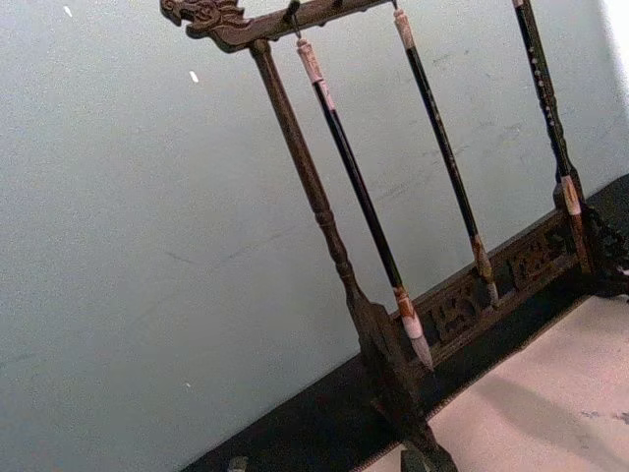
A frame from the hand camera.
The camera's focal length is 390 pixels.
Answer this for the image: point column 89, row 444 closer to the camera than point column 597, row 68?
yes
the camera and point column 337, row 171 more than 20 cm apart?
yes
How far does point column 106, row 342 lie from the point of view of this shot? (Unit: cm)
37.3 cm
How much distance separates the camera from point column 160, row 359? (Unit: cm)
39.2 cm
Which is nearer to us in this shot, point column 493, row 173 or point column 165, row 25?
point column 165, row 25
